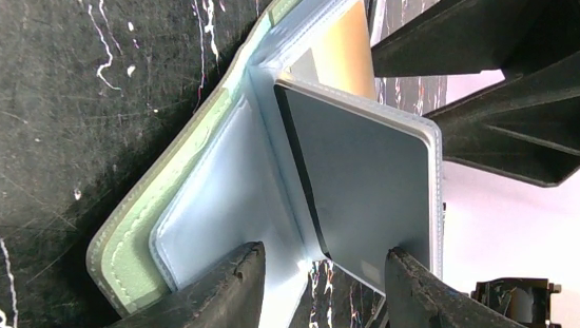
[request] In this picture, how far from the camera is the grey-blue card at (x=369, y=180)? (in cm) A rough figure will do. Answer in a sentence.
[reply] The grey-blue card at (x=369, y=180) sits about 13 cm away.
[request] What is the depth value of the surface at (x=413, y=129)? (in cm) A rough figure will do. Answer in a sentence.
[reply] The depth is 11 cm.
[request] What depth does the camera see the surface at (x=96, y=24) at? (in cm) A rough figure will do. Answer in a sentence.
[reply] I'd say 9 cm.
